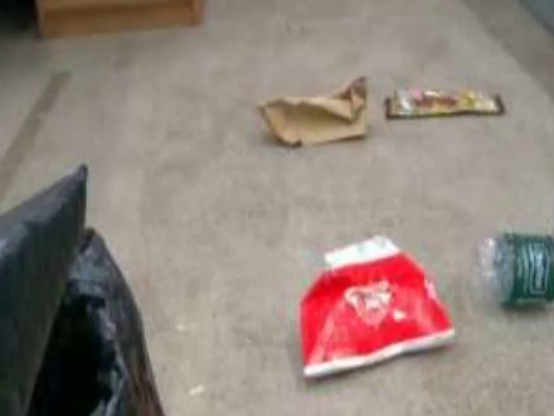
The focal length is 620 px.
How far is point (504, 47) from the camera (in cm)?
133.7
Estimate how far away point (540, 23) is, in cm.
143.1
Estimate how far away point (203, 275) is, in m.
0.799
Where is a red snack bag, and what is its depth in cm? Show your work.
Location: (372, 310)
Edge pixels: (300, 320), (434, 285)
Span in pixels = sqrt((434 - 300)**2 + (320 - 285)**2) = 138 px
True span ~ 15.4 cm
Depth = focal length * true span / span in pixels = 620 * 15.4 / 138 = 69.2 cm
